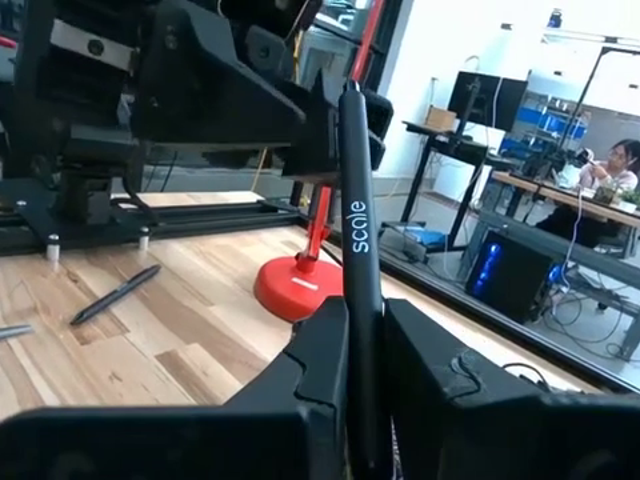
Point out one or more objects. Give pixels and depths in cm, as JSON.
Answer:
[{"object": "thin black pen", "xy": [354, 228], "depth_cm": 10.8}, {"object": "seated person", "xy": [610, 168], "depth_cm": 304.5}]

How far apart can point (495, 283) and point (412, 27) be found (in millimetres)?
3209

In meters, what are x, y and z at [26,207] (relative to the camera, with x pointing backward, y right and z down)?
(-0.526, -0.359, -0.040)

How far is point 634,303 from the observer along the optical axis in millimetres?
3048

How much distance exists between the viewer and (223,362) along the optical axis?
0.39 metres

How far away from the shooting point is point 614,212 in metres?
2.64

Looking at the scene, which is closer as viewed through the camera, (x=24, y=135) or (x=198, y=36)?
(x=198, y=36)

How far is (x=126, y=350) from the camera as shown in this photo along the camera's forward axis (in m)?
0.37

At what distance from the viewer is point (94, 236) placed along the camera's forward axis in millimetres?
507

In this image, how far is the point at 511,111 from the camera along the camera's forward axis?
3174 mm

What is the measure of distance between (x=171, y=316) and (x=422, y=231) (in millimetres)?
3326

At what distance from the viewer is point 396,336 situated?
0.278 ft

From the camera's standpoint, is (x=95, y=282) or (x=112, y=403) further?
(x=95, y=282)

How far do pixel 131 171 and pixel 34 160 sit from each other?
0.23 m

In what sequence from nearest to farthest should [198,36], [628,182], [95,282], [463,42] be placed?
[198,36] < [95,282] < [628,182] < [463,42]

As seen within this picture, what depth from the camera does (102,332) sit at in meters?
0.39

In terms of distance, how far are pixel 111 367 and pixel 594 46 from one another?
5167mm

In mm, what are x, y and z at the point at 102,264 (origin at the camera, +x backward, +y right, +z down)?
(-495, -249, 28)
